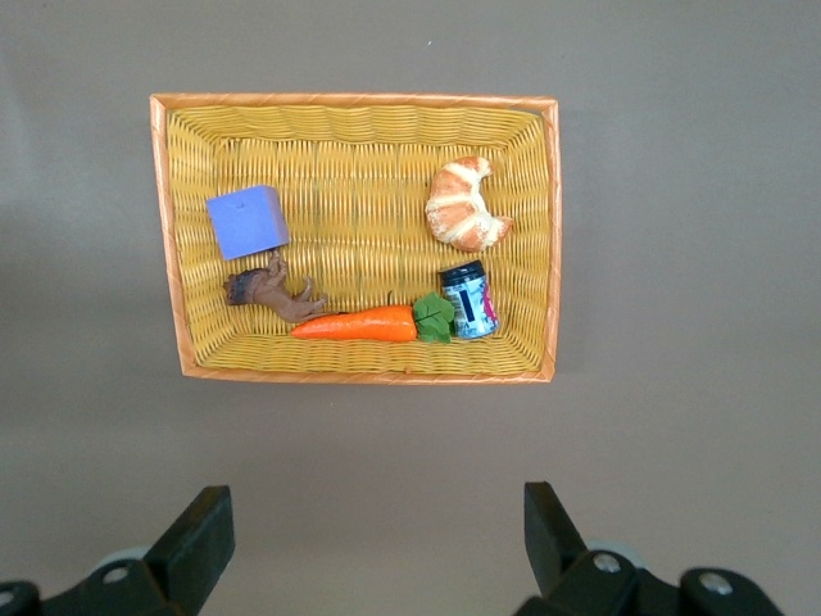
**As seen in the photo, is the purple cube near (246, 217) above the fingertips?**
Yes.

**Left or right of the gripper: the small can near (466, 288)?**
It's right for the small can near (466, 288).

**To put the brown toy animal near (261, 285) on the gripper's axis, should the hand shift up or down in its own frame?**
For pointing at the brown toy animal near (261, 285), the required vertical shift in gripper coordinates is up.

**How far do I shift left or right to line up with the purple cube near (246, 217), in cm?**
For the purple cube near (246, 217): 15.1 cm to the left.

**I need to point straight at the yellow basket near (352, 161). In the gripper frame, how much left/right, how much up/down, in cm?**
In the gripper's own frame, pointing the fingers straight at the yellow basket near (352, 161) calls for a shift of 5.2 cm to the left and 17.6 cm up.

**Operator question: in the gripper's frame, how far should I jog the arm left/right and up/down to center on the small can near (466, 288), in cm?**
The sideways and vertical offset from the gripper's axis to the small can near (466, 288) is 6.8 cm to the right and 4.2 cm up.

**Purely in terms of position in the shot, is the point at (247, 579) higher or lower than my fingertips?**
The point at (247, 579) is lower in the shot.

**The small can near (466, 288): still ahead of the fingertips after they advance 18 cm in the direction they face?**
Yes

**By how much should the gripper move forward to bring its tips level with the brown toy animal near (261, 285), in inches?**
Something like 14.9 in.

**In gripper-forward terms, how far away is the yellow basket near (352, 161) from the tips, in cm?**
39.7 cm.

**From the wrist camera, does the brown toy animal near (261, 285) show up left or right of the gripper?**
Pretty sure it's left.

